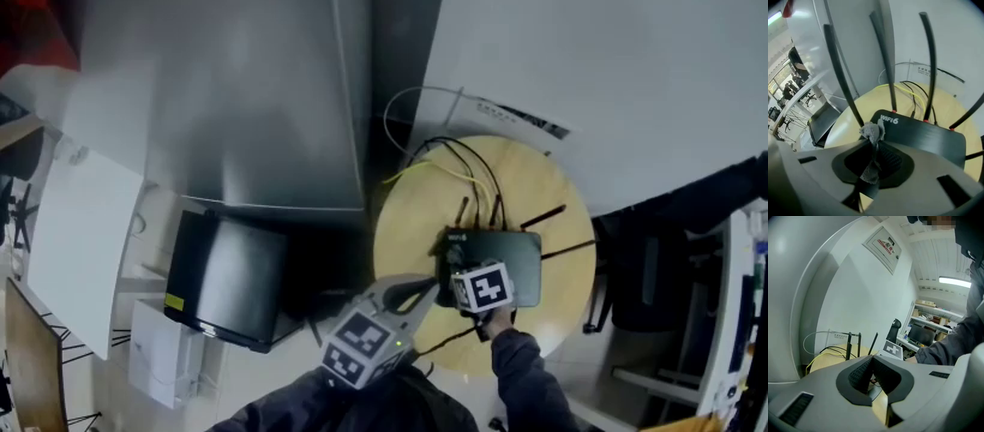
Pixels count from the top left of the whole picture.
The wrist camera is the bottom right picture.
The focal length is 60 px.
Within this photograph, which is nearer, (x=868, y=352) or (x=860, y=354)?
(x=860, y=354)

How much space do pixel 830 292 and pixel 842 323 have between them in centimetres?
25.0

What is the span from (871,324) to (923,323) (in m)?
1.993

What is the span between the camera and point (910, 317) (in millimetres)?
1876

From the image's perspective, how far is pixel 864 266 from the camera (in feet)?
1.380

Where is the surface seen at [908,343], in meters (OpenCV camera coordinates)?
(0.762, 0.448, 1.370)

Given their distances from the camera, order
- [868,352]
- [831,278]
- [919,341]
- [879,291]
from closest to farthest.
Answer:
[831,278]
[868,352]
[879,291]
[919,341]

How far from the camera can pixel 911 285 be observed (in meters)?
1.573

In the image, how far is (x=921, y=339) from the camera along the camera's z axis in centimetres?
138.1

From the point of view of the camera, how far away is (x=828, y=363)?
25.5cm

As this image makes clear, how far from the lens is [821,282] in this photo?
0.285 m

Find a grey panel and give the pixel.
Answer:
(772,300)

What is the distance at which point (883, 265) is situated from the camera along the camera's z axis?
20.87 inches

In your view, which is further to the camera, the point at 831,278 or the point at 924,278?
the point at 924,278

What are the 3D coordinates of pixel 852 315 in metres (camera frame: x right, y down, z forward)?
(-0.200, -0.074, 0.520)

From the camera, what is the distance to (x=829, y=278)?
0.307 meters

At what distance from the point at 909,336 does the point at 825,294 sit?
5.980ft

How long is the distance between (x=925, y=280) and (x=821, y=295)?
9.432ft
